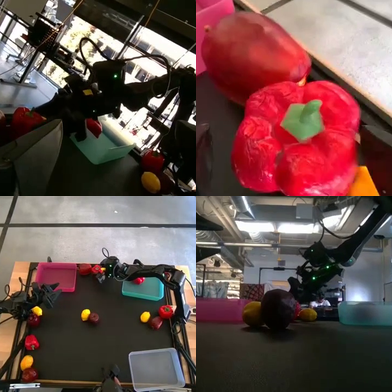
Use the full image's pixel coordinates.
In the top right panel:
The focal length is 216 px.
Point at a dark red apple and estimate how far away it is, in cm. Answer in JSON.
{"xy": [253, 54], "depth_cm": 15.9}
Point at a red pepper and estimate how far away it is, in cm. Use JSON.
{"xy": [297, 140], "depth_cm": 10.4}
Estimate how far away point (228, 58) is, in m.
0.162
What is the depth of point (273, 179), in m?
0.103
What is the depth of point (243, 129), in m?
0.112
